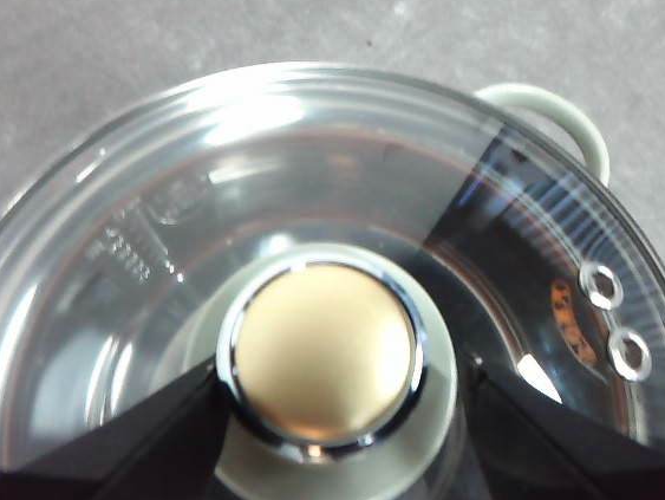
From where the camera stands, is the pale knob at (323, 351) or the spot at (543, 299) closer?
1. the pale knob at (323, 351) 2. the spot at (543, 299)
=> 1
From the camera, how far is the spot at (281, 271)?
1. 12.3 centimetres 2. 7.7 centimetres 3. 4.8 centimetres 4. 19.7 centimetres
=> 1
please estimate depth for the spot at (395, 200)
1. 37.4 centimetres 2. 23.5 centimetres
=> 2
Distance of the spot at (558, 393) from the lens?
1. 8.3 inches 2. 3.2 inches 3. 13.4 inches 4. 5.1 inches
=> 1
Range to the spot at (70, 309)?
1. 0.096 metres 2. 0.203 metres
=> 2
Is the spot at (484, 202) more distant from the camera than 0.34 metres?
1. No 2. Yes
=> 1
